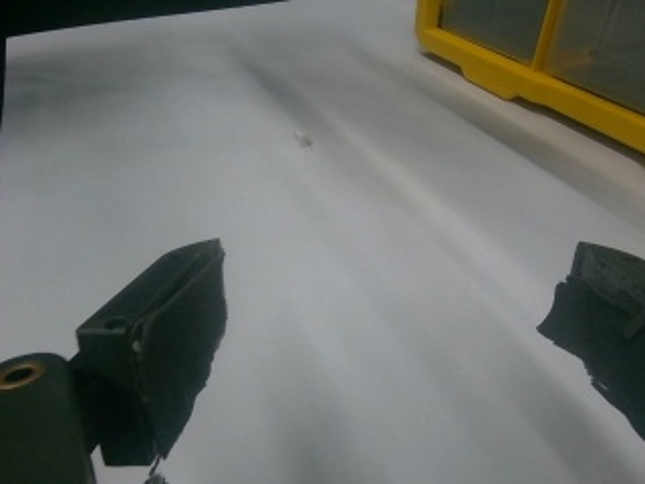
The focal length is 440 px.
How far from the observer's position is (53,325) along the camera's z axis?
0.193m

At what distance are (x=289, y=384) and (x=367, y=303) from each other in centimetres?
4.9

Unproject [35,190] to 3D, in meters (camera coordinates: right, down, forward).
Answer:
(-0.172, -0.031, 0.273)

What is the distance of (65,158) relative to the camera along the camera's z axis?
0.299m

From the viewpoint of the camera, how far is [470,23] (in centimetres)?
35.4

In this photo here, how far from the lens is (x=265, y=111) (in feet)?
1.096

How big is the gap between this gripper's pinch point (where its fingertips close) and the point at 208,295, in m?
0.048

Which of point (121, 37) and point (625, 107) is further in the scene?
point (121, 37)

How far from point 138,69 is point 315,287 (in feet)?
1.061

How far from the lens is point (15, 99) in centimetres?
37.5

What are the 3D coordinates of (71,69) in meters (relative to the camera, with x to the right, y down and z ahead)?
(-0.231, -0.160, 0.418)

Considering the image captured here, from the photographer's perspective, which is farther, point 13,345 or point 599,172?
point 599,172

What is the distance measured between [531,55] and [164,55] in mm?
334

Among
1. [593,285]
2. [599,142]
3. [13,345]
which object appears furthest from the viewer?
[599,142]

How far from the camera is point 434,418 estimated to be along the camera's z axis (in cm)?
14.9

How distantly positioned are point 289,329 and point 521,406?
92mm

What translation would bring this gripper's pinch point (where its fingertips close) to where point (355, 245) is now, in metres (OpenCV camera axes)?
(0.001, -0.005, 0.106)

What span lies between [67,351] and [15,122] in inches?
9.74

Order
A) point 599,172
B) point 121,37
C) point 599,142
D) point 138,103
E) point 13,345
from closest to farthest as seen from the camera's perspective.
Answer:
1. point 13,345
2. point 599,172
3. point 599,142
4. point 138,103
5. point 121,37

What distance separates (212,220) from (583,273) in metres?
0.194

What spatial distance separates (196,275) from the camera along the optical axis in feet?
0.253

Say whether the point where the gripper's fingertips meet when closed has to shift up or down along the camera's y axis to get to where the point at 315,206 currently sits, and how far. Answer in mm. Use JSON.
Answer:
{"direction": "up", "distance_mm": 26}

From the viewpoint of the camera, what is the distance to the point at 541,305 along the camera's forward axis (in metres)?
0.180

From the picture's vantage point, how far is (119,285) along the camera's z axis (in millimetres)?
208

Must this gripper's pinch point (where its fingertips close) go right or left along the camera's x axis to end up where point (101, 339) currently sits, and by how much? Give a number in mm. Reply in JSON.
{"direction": "left", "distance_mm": 46}

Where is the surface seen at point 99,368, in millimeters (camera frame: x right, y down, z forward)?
(-31, 18, 64)

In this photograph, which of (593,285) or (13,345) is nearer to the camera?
(593,285)
